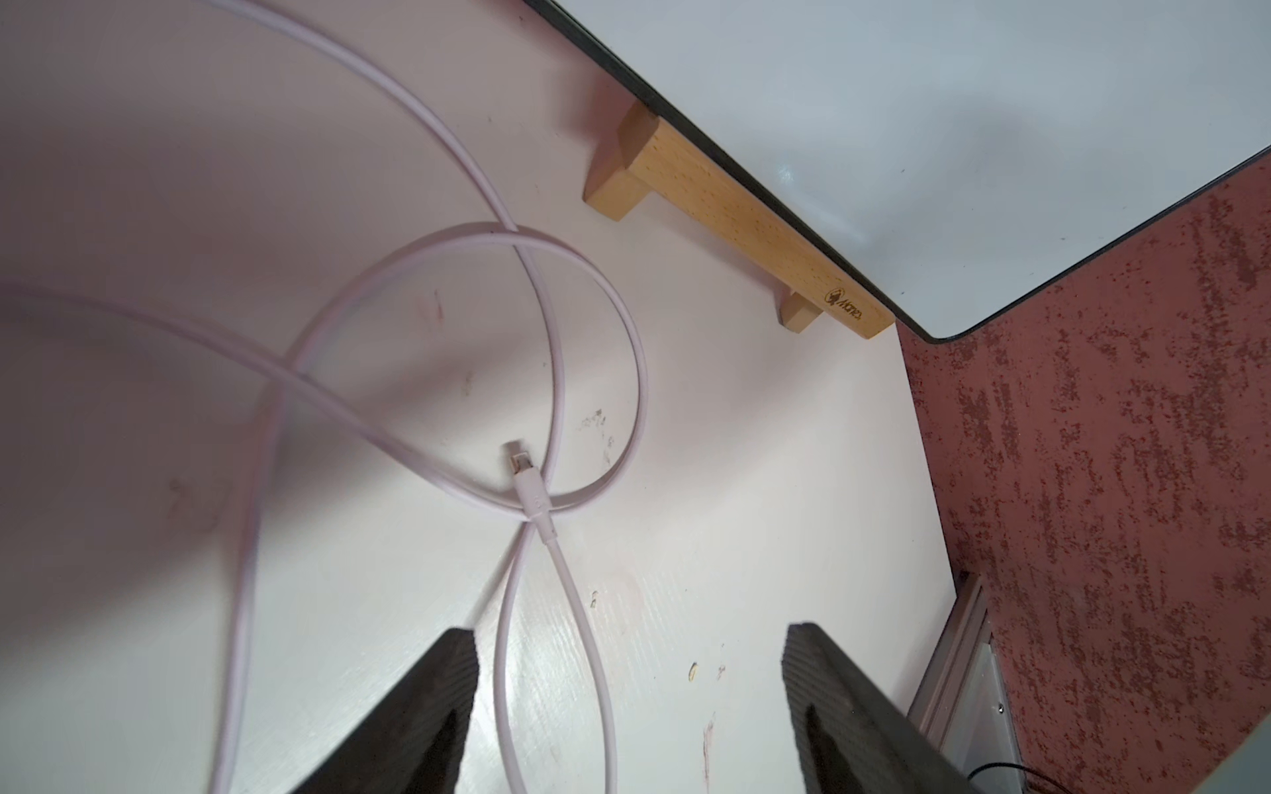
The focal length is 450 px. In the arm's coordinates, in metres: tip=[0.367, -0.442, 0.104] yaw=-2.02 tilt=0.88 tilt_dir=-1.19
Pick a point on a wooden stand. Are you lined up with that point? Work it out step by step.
Wooden stand: pixel (655, 161)
Going straight down, the gripper lands at: (478, 567)
Offset right in the image ≈ 0.040 m
Offset up in the image ≈ 0.139 m
Image right, in the arm's axes = (cos(yaw), sin(yaw)) = (cos(-2.02), sin(-2.02)) = (-0.434, -0.901)
Image up, in the arm's axes = (-sin(yaw), cos(yaw)) = (0.901, -0.434)
Move = offset right × image right + offset up × image up = 0.040 × (-0.434, -0.901) + 0.139 × (0.901, -0.434) = (0.108, -0.096) m
Goal = tip + move = (0.367, -0.442) + (0.108, -0.096) = (0.475, -0.538) m
Distance to move = √(0.108² + (-0.096)²) = 0.144 m
Lined up (within 0.02 m)? 0.144 ≥ 0.02, so no
